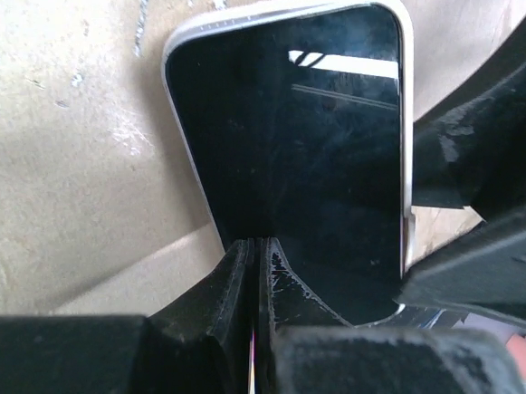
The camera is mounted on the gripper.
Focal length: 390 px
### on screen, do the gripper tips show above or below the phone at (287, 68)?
Below.

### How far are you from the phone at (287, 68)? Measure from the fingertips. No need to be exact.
Roughly 7 cm.

